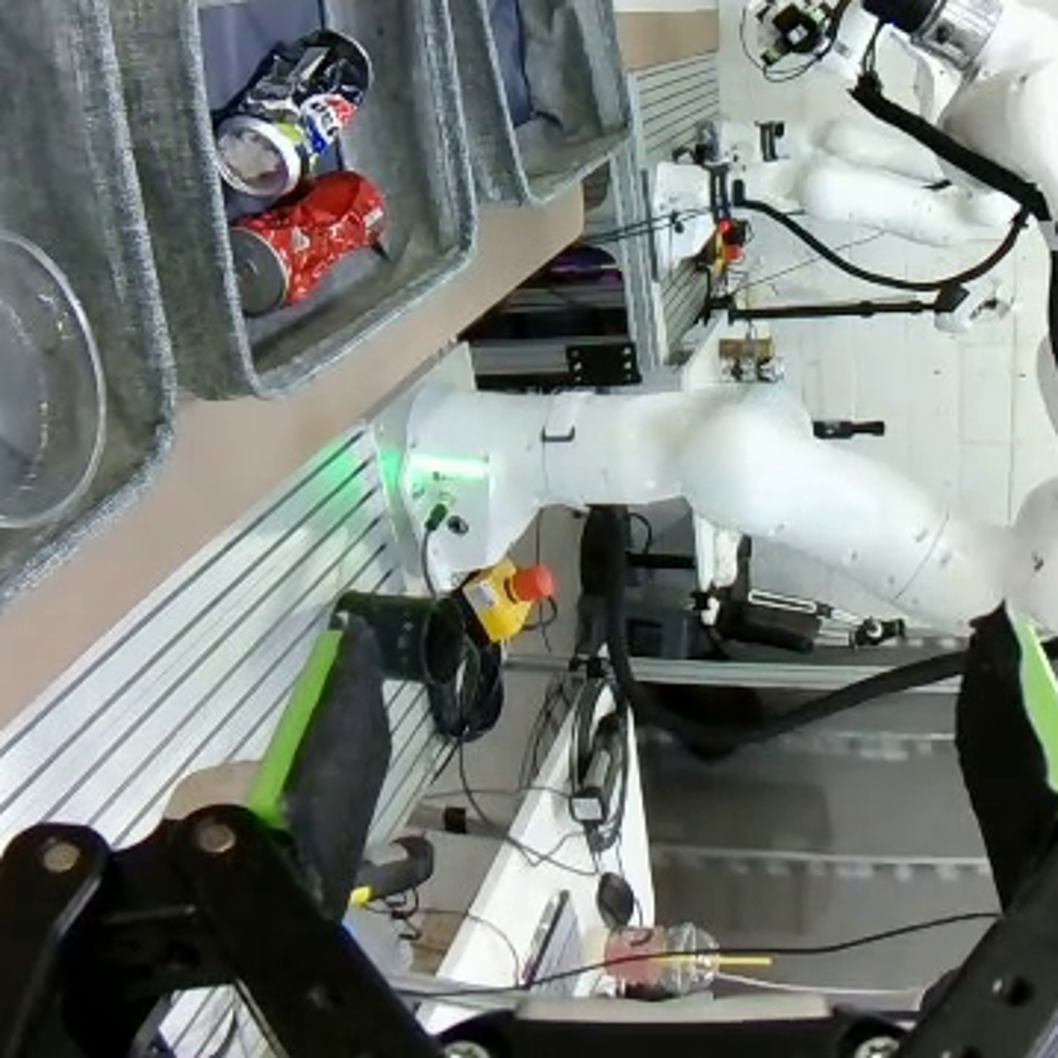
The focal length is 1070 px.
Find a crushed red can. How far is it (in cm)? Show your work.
Location: (302, 237)
Edges: (286, 205), (324, 274)
Size in pixels = √((324 - 286)² + (274 - 205)²) = 79 px
Actual size ≈ 4.4 cm
Distance from the camera = focal length × actual size / size in pixels = 1070 × 4.4 / 79 = 59.6 cm
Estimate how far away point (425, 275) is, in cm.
66.4
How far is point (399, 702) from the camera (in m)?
1.04
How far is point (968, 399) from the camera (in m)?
3.92
